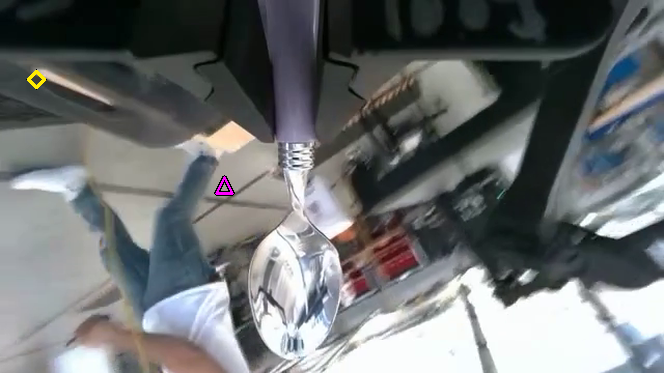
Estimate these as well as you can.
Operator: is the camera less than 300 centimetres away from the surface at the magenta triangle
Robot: Yes.
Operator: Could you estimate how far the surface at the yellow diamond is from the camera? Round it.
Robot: Along the camera's viewing axis, the surface at the yellow diamond is 18 centimetres out.
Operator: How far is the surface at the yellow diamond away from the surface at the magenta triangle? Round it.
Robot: The real-world distance between the surface at the yellow diamond and the surface at the magenta triangle is approximately 219 centimetres.
